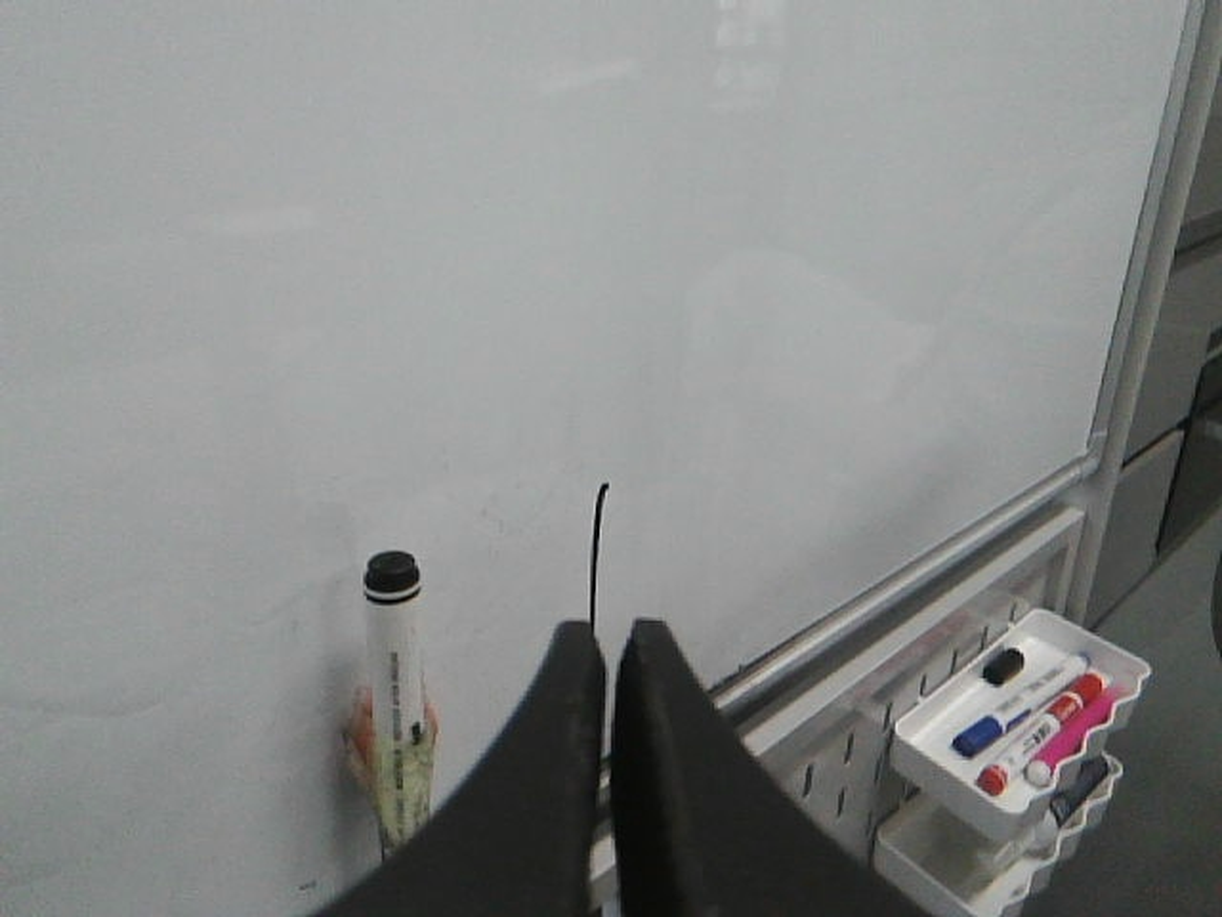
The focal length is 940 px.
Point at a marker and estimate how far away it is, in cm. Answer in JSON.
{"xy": [1016, 707], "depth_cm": 62.2}
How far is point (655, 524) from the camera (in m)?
0.359
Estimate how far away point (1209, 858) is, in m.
1.343
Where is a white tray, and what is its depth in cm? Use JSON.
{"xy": [923, 755], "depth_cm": 57.3}
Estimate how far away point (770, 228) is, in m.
0.353
